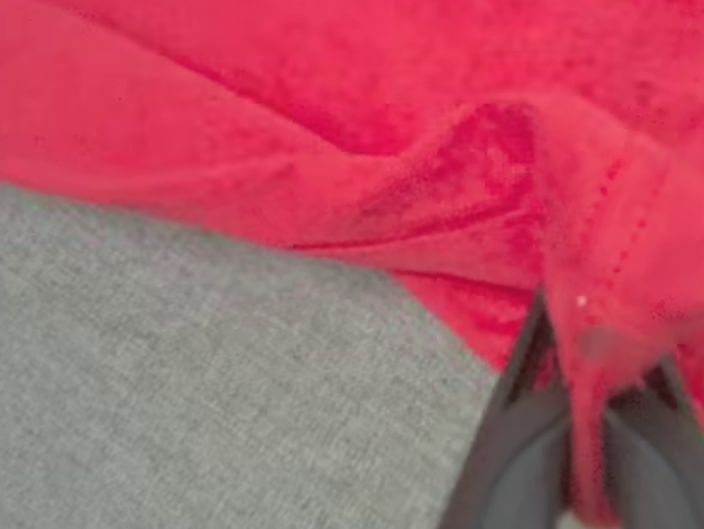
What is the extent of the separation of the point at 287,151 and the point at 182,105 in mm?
25

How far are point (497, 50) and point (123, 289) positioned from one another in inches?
3.53

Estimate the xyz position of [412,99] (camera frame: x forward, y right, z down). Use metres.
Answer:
(0.156, 0.012, -0.034)

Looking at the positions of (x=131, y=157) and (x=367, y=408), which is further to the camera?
(x=131, y=157)

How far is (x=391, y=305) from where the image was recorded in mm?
150

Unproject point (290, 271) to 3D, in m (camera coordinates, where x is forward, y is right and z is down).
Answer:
(0.157, -0.011, 0.001)

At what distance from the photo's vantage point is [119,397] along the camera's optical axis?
6.44 inches

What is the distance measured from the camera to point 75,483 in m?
0.164

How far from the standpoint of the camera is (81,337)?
0.168 metres

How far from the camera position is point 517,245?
14.2cm

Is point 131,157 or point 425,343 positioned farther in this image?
point 131,157

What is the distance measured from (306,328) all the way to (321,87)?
50 mm

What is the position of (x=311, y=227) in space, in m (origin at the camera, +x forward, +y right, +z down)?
(0.156, -0.007, -0.008)

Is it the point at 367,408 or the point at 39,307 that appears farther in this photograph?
the point at 39,307

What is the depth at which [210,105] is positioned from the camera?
166 millimetres

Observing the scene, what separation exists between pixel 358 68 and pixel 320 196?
0.096 feet

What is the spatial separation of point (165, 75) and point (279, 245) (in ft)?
0.146

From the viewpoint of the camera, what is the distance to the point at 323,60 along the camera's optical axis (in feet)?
0.536

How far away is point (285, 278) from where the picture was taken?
15.7cm

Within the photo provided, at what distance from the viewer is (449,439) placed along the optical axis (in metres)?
0.141

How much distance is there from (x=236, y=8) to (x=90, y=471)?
9.9cm
